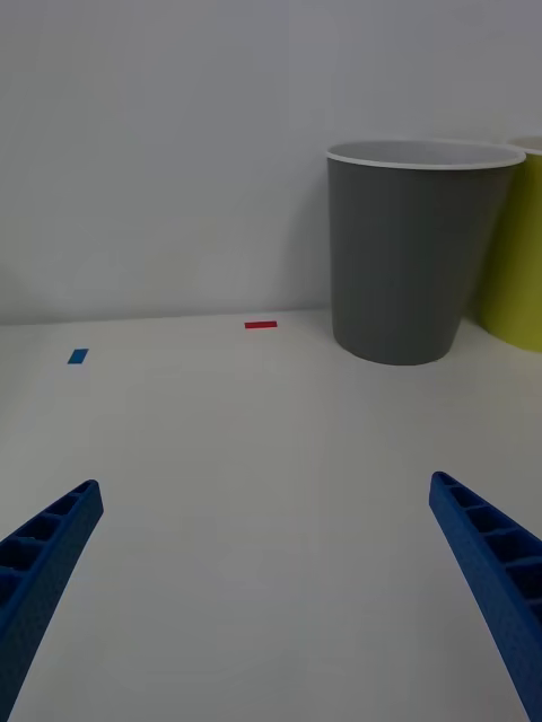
(1) I'm checking: the spot at pixel (x=320, y=439) further than 90 cm from the camera? Yes or no?
Solution: no
(2) is the spot at pixel (x=344, y=65) further away than 38 cm from cam
Yes or no?
Solution: yes
(3) Depth estimate for the gray bin located at (x=417, y=251), please.
Solution: 43.8 cm
